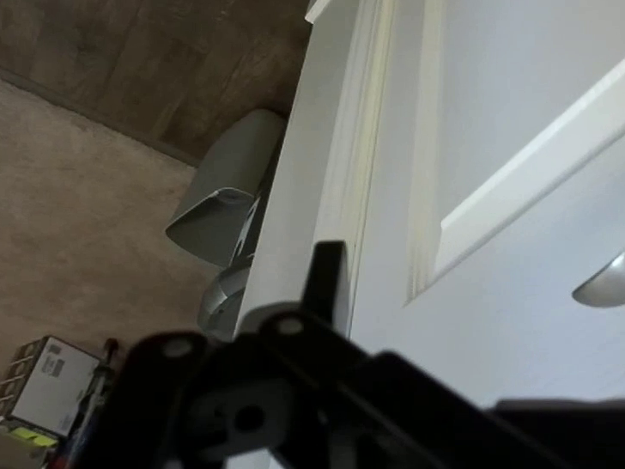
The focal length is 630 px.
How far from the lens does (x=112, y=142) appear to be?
5.326ft

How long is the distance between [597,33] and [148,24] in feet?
3.799

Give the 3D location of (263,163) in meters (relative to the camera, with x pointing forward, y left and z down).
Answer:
(1.290, 0.095, -0.143)

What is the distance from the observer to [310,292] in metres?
0.131

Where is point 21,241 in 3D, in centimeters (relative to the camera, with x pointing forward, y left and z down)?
(205.8, 86.9, 1.9)

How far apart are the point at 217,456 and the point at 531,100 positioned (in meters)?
0.316

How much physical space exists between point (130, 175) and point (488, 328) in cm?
151.6

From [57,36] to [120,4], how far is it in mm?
185

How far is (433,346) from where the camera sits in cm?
36.8

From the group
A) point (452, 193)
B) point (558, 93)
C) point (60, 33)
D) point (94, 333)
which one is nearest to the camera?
point (558, 93)

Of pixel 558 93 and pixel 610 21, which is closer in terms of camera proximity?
pixel 610 21

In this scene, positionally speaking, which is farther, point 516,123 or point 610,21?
point 516,123

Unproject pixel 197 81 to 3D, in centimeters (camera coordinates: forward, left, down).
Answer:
(142.4, 24.8, -33.9)

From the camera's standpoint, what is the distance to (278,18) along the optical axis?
49.43 inches

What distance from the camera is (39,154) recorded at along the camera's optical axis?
1703 mm

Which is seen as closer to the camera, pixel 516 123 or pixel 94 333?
pixel 516 123

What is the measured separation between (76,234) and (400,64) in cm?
155.2

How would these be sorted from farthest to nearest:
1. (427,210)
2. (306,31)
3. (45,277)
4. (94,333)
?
1. (94,333)
2. (45,277)
3. (306,31)
4. (427,210)

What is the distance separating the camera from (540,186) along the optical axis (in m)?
0.326

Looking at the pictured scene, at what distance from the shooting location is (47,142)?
1661 millimetres

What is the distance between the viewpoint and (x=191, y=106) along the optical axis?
149.1cm

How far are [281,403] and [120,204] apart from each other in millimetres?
1787

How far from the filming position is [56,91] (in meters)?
1.533
